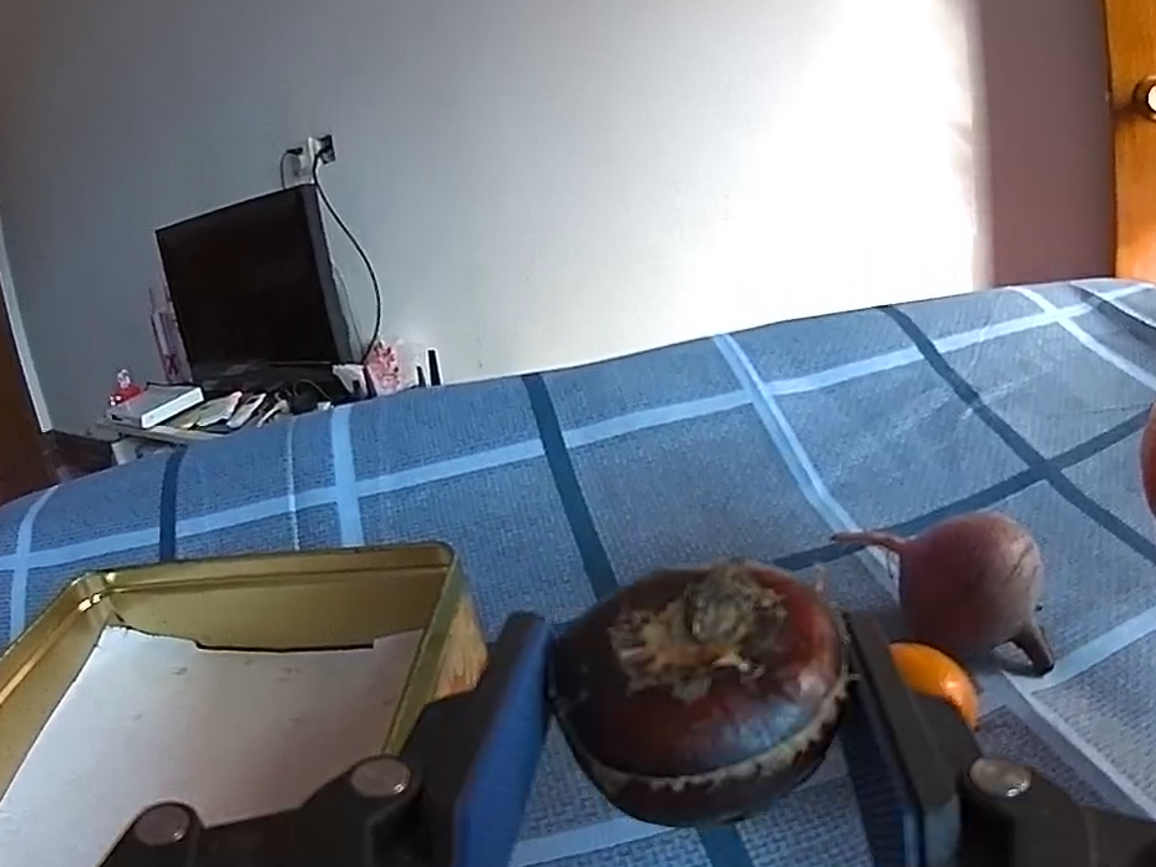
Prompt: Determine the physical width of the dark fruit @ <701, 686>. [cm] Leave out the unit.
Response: 4.0

